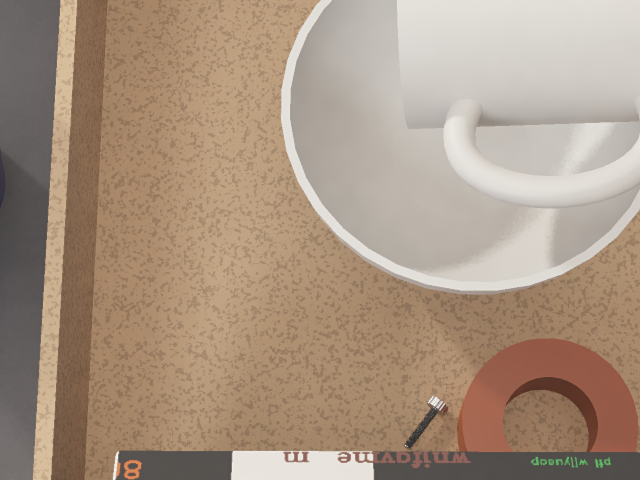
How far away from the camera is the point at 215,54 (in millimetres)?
604

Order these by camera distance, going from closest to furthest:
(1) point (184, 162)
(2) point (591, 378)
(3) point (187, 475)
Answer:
(3) point (187, 475) → (2) point (591, 378) → (1) point (184, 162)

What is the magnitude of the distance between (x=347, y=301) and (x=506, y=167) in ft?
0.250

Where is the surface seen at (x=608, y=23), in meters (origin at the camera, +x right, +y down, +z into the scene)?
(0.087, -0.065, 0.489)

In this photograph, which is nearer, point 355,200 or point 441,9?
point 441,9

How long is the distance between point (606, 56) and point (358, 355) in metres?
0.143

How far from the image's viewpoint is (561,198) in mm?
487

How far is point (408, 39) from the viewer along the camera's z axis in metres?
0.498

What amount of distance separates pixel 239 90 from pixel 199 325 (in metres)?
0.091

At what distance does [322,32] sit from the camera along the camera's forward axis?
0.566 meters

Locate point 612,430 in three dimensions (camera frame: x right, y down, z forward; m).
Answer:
(0.098, 0.064, 0.541)

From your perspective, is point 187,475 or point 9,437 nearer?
point 187,475

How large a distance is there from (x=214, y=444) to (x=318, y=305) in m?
0.061

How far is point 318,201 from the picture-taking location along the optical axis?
535 millimetres

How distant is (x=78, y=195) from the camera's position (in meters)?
0.536

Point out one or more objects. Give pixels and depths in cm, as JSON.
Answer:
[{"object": "bolt", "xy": [434, 410], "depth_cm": 55.7}]

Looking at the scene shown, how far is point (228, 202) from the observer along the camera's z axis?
0.586 m

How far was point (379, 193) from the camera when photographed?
0.582m
